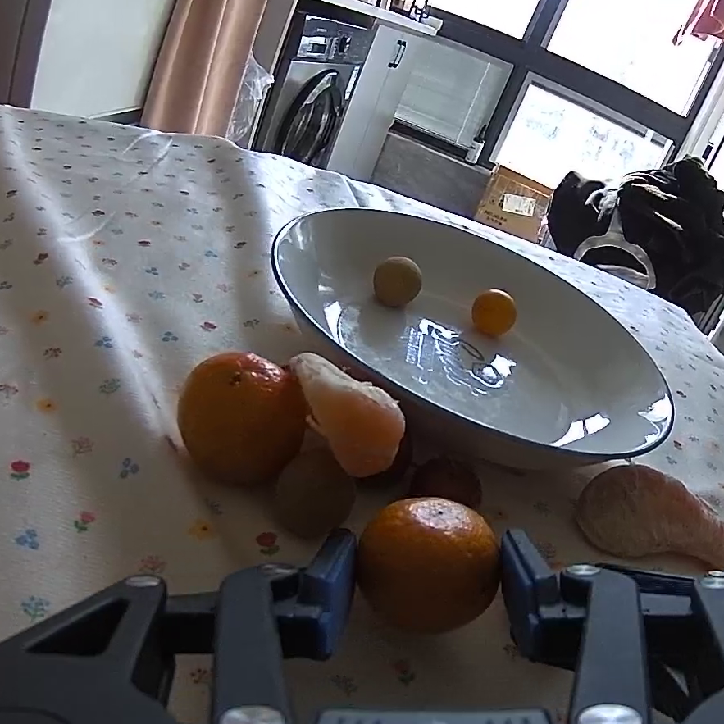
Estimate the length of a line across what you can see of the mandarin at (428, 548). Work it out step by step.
Actual span ≈ 3.2 cm
Endpoints: (428, 498), (428, 635)
Apparent span = 635 − 498 = 137 px
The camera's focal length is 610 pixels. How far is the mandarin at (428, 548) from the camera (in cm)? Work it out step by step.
Depth = focal length × actual span ÷ apparent span = 610 × 3.2 ÷ 137 = 14.2 cm
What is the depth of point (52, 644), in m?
0.07
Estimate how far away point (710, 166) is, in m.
1.98
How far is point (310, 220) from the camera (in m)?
0.30
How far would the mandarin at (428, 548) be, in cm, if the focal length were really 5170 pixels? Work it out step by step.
Depth = focal length × actual span ÷ apparent span = 5170 × 3.2 ÷ 137 = 120.8 cm
